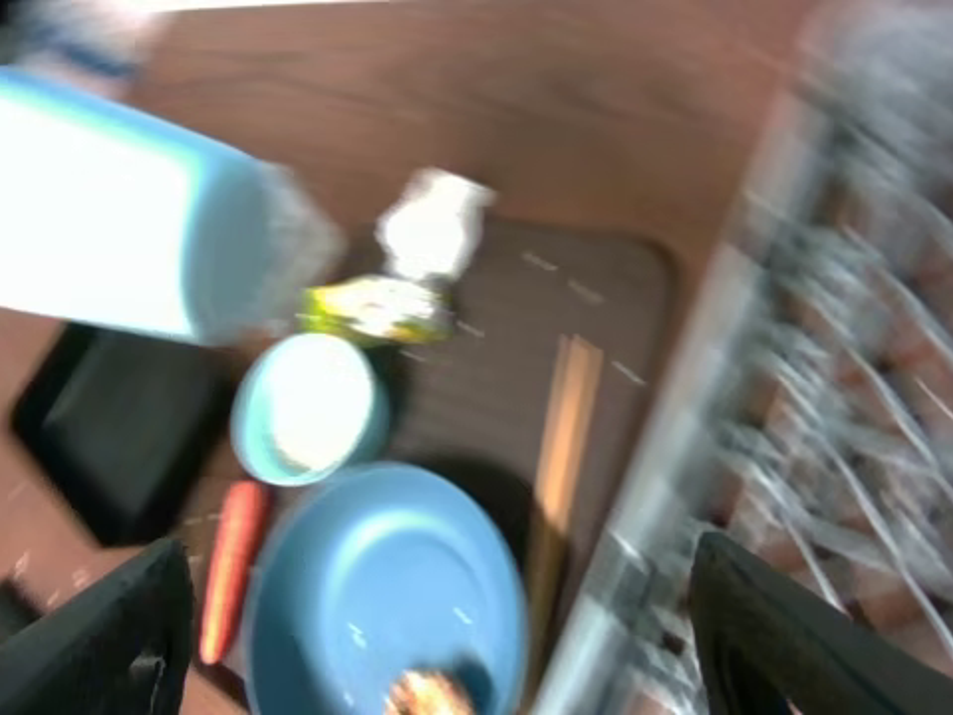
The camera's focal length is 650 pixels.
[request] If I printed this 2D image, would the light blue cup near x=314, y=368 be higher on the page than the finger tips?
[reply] yes
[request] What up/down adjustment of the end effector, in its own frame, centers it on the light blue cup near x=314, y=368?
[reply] down by 15.9 centimetres
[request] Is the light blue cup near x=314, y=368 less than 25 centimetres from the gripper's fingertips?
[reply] no
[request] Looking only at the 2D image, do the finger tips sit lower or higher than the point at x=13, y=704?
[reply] higher
